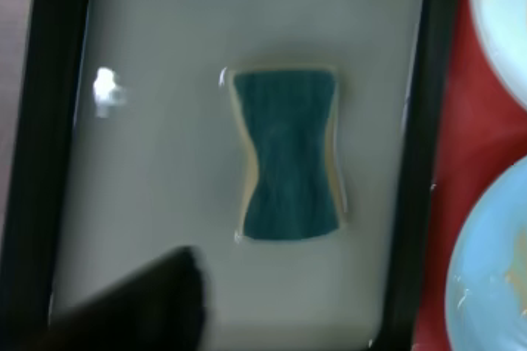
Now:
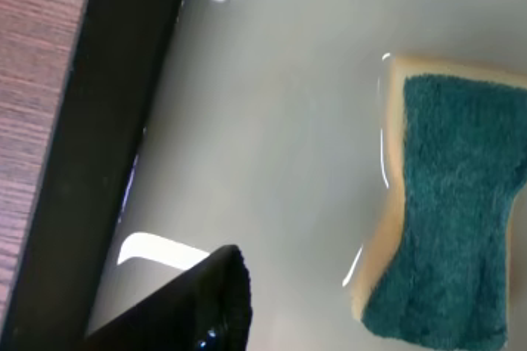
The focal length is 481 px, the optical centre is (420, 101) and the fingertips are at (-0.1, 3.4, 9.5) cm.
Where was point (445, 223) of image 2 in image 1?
[278, 159]
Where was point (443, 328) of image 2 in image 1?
[294, 226]
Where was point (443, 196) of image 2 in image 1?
[272, 143]
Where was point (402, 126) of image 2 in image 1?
[239, 106]
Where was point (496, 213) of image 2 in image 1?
[312, 146]
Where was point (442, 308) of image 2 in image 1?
[290, 214]
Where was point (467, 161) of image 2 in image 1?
[279, 118]
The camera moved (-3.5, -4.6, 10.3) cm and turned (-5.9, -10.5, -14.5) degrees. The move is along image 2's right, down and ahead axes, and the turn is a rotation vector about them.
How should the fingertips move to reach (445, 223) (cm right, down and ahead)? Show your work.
In image 1: (278, 159)
Lens distortion: small
Corrected for the turn = (278, 159) rotated by (5.9, 10.5, 14.5) degrees = (366, 83)
Parallax in y = 83 - 223 = -140 px
Pixels from centre = 83 - 101 = -18 px
Depth = (focal length × move down - pixels from centre × move ahead) / parallax = (481 × (-4.6) - (-18) × 10.3) / (-140) = (-2212.6 - (-185.4)) / (-140) = -2027.2 / (-140) = 14.5 cm
Right of the camera = (x - centre x) × depth / focal length = (445 - 420) × 14.5 / 481 = 0.8 cm
Down from the camera = (y - centre y) × depth / focal length = (223 - 101) × 14.5 / 481 = 3.7 cm
Offset = (right, down, depth) - fingertips = (0.8, 3.7, 14.5) - (-0.1, 3.4, 9.5) = (0.9, 0.3, 5.0) cm
Between the fingers? no
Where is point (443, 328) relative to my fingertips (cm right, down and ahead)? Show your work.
In image 1: (294, 226)
Lens distortion: small
Corrected for the turn = (294, 226) rotated by (5.9, 10.5, 14.5) degrees = (366, 149)
Parallax in y = 149 - 328 = -179 px
Pixels from centre = 149 - 101 = 48 px
Depth = (focal length × move down - pixels from centre × move ahead) / parallax = (481 × (-4.6) - 48 × 10.3) / (-179) = (-2212.6 - 494.4) / (-179) = -2707 / (-179) = 15.1 cm
Right of the camera = (x - centre x) × depth / focal length = (443 - 420) × 15.1 / 481 = 0.7 cm
Down from the camera = (y - centre y) × depth / focal length = (328 - 101) × 15.1 / 481 = 7.1 cm
Offset = (right, down, depth) - fingertips = (0.7, 7.1, 15.1) - (-0.1, 3.4, 9.5) = (0.8, 3.7, 5.6) cm
Between the fingers? no
